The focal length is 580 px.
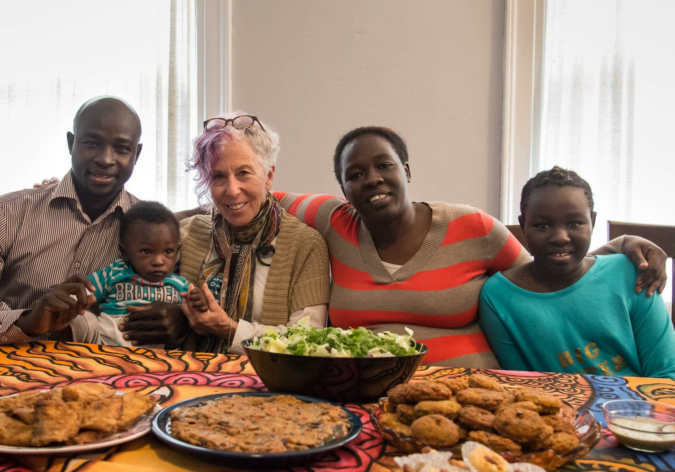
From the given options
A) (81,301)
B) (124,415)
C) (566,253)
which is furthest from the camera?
(566,253)

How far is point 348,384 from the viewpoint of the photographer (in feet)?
3.89

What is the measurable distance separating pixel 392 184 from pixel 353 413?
109 cm

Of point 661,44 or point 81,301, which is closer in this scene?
point 81,301

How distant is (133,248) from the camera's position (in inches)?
82.1

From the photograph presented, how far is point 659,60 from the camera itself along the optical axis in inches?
132

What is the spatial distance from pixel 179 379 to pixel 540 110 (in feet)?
8.97

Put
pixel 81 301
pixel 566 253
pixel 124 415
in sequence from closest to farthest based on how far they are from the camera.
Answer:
pixel 124 415 < pixel 81 301 < pixel 566 253

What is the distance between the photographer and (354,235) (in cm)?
221

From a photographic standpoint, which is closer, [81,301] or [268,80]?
[81,301]

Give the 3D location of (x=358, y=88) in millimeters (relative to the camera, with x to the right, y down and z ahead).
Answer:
(119, -879, 3478)

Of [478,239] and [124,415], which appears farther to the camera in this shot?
[478,239]

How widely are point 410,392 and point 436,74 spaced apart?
2.72m

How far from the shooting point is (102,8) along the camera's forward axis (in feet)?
12.0

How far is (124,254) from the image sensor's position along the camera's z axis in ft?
7.09

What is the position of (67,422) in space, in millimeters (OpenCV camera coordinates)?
(-432, 299, 911)

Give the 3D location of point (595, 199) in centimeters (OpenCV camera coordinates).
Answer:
(147, -21, 344)

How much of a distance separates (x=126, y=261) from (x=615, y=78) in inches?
111

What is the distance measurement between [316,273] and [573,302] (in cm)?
87

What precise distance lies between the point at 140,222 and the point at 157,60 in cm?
193

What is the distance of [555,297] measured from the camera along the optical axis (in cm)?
198

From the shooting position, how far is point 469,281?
210 cm

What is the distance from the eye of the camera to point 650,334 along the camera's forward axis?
6.24 ft
